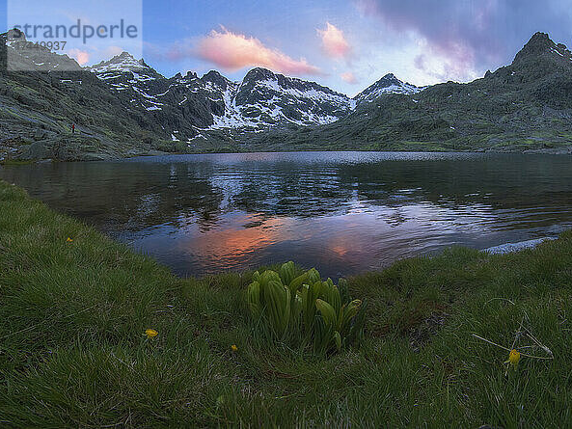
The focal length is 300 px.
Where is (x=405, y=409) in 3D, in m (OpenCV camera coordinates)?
(0.90, 1.47, 2.28)

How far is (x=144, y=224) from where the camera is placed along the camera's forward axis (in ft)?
56.7

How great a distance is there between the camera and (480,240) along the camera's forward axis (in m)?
13.6

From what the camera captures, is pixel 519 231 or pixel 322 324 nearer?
pixel 322 324

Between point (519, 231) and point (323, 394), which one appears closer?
point (323, 394)

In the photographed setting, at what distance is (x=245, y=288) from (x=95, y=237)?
475 cm

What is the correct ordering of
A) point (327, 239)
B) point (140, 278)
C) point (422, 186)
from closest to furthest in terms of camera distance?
point (140, 278)
point (327, 239)
point (422, 186)

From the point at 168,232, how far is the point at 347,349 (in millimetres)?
12931

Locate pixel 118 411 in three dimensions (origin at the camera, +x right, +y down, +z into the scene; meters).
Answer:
(-1.24, 1.46, 2.24)

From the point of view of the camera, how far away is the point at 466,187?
32.9m

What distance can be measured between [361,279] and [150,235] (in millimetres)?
11074

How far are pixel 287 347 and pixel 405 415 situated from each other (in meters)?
2.27

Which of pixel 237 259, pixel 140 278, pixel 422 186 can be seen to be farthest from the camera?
pixel 422 186

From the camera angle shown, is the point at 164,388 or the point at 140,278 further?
the point at 140,278

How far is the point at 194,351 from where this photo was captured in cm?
322

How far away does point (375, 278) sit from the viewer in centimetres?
810

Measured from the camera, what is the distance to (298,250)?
12717 mm

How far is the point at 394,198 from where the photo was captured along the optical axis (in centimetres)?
2631

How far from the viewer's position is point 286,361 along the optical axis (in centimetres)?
400

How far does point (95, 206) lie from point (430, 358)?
2453 cm

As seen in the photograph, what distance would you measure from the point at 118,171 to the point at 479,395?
65.9 meters

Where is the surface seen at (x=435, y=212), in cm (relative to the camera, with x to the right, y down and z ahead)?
(988, -12, 1993)

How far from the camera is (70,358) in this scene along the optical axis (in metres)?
2.67
